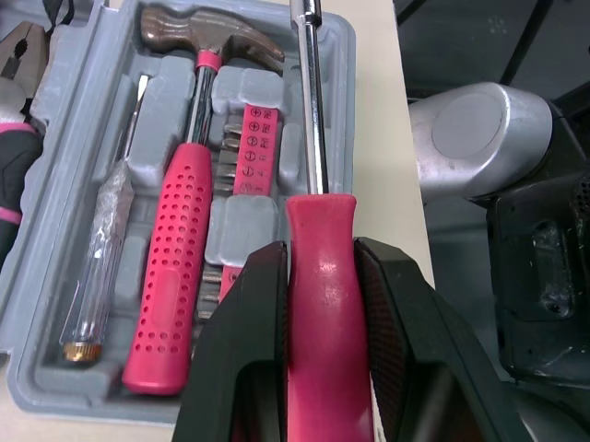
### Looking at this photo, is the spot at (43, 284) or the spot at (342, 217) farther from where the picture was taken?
The spot at (43, 284).

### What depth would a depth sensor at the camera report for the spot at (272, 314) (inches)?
2.6 inches.

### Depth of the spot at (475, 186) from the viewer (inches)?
11.3 inches.

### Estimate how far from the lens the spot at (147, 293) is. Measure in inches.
5.4 inches.

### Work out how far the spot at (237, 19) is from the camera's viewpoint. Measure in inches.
7.4 inches.

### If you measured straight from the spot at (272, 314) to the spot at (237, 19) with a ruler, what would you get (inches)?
6.9 inches.

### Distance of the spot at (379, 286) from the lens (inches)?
2.9 inches.

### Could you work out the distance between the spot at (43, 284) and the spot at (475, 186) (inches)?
11.3 inches.

